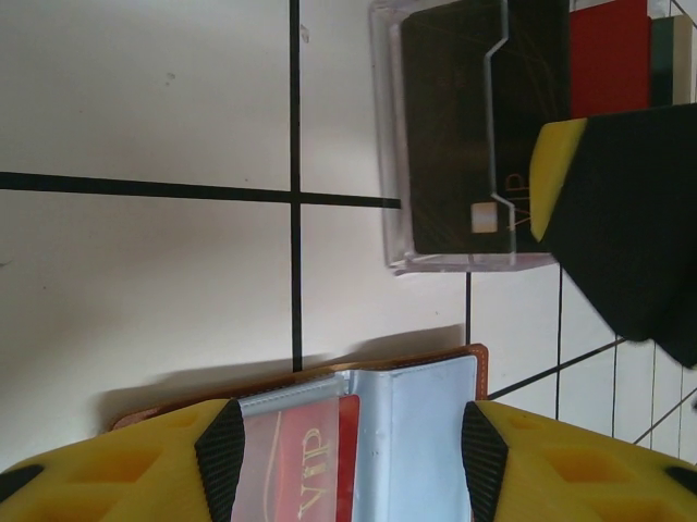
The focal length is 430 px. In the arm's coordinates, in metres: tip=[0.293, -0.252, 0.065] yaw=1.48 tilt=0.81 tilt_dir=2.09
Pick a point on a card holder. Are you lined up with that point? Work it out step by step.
Card holder: at (425, 435)
Spot straight below the gripper: (234, 366)
Error right in the image ≈ 0.079 m
Error up in the image ≈ -0.041 m
Image right, in the arm's axes = (cos(yaw), sin(yaw)) = (cos(1.48), sin(1.48)) = (0.091, 0.996)
Image up, in the arm's axes = (-sin(yaw), cos(yaw)) = (-0.996, 0.091)
Move = error right × image right + error up × image up = 0.079 × (0.091, 0.996) + (-0.041) × (-0.996, 0.091) = (0.048, 0.075) m
New position = tip + move = (0.293, -0.252) + (0.048, 0.075) = (0.341, -0.177) m
Distance to move = √(0.048² + 0.075²) = 0.089 m
Lined up (within 0.02 m)? 0.089 ≥ 0.02, so no
